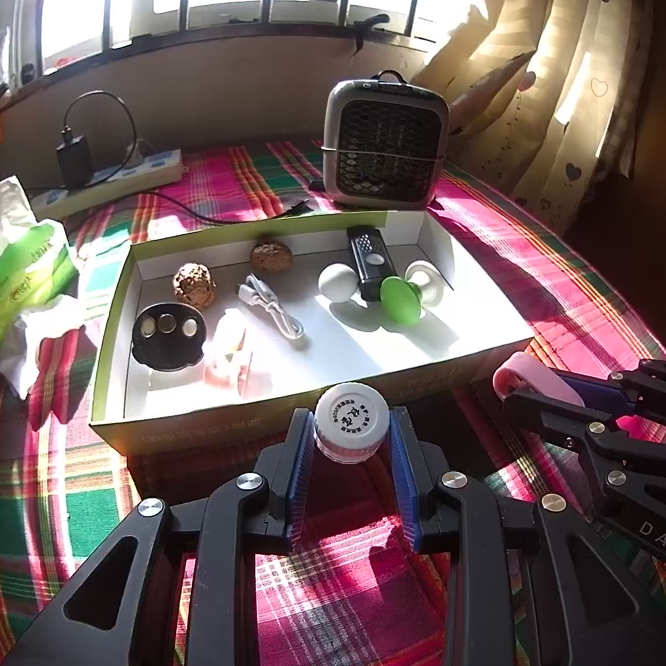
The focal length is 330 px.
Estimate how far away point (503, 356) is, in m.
0.18
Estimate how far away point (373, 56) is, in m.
0.45
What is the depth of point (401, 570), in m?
0.12
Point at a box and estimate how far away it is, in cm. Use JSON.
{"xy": [434, 361], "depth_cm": 15.4}
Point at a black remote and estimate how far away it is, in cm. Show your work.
Position in the image: (374, 266)
Endpoints: (354, 266), (391, 258)
Apparent size = √((391 − 354)² + (266 − 258)²) = 38 px
Actual size ≈ 2.7 cm
Depth = focal length × actual size ÷ apparent size = 330 × 2.7 ÷ 38 = 23.4 cm
